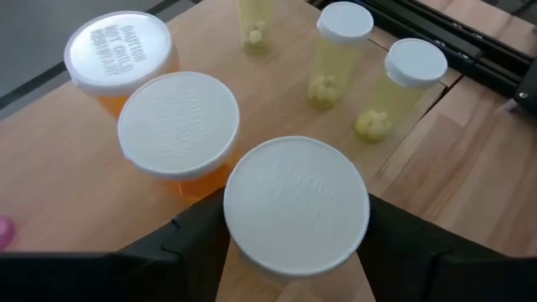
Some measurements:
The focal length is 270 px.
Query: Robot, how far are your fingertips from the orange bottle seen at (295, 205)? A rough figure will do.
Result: About 3 cm from the orange bottle seen at (295, 205).
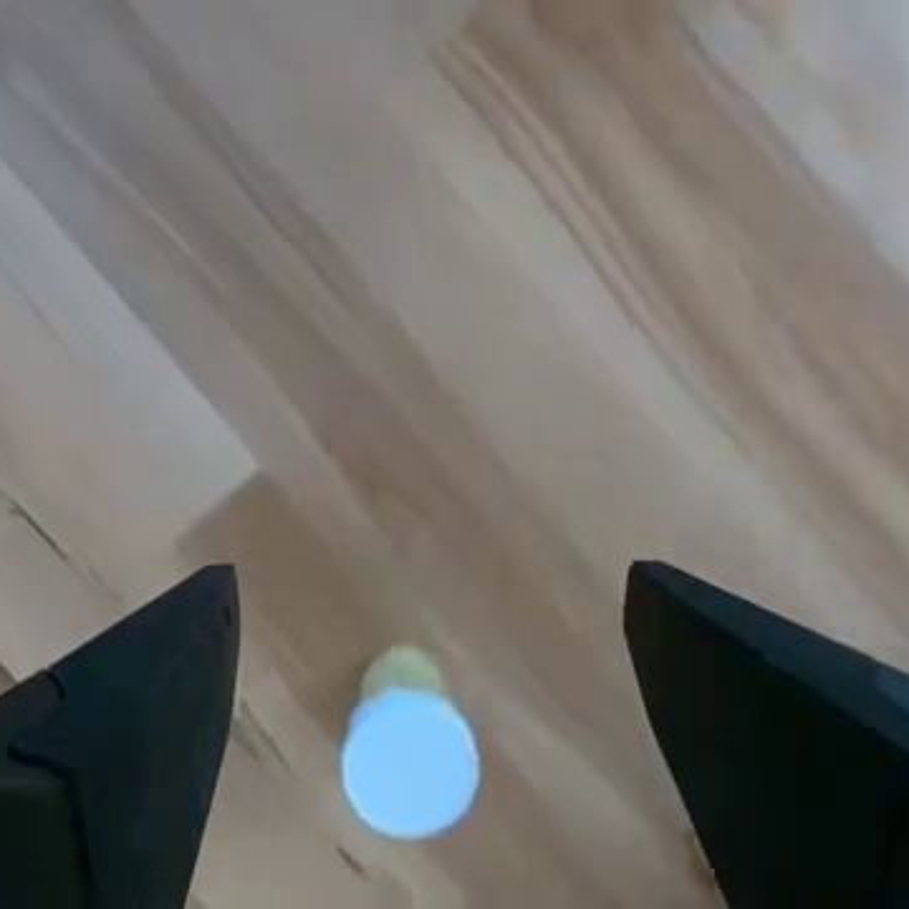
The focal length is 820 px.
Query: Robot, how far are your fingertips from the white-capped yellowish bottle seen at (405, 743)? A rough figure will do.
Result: About 6 cm from the white-capped yellowish bottle seen at (405, 743).
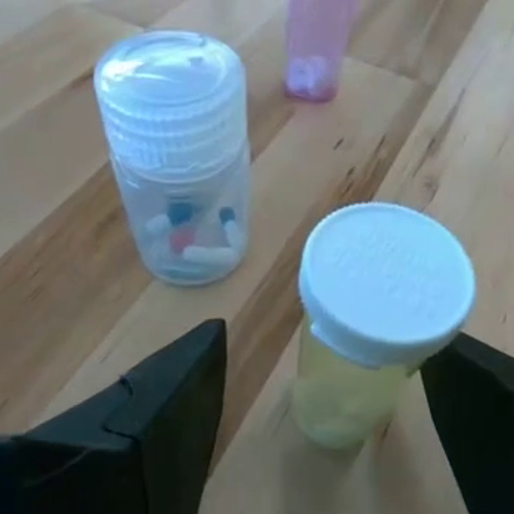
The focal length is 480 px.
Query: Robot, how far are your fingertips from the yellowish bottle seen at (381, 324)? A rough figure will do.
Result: About 5 cm from the yellowish bottle seen at (381, 324).
